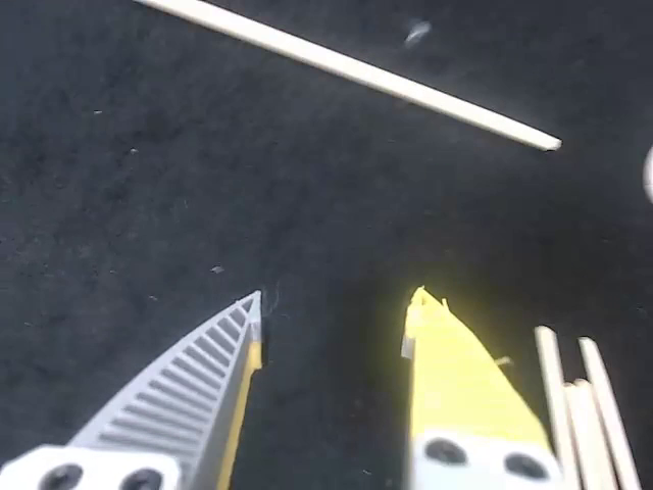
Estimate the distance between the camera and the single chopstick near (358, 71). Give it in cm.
Measured from the camera, the single chopstick near (358, 71) is 17.6 cm away.
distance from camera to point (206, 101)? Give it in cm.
The distance between the camera and point (206, 101) comes out to 17.6 cm.
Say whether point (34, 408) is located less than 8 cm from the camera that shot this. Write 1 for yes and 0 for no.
0
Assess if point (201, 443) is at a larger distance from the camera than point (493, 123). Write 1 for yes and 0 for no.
0
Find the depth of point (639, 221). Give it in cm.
In camera coordinates, point (639, 221) has a depth of 18.0 cm.
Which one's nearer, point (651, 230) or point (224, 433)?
Comparing point (651, 230) with point (224, 433), the nearer to the camera is point (224, 433).
